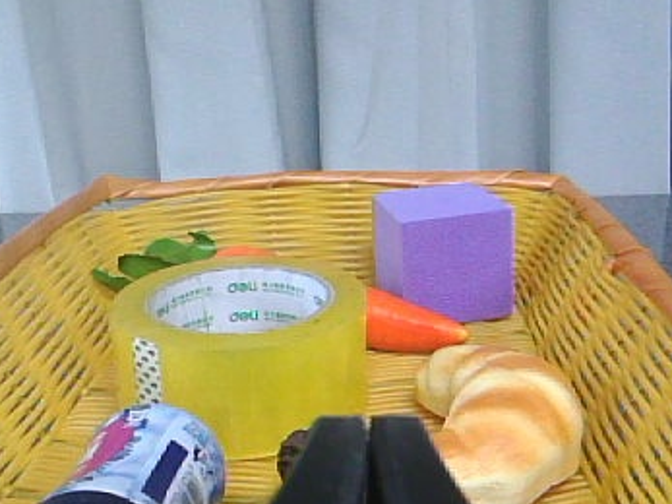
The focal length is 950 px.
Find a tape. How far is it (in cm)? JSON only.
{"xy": [252, 344], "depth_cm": 36.5}
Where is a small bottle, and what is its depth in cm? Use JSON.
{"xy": [150, 477], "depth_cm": 27.6}
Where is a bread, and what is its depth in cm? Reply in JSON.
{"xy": [508, 441], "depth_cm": 32.2}
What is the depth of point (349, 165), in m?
0.752
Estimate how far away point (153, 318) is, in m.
0.389
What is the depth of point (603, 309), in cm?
41.5
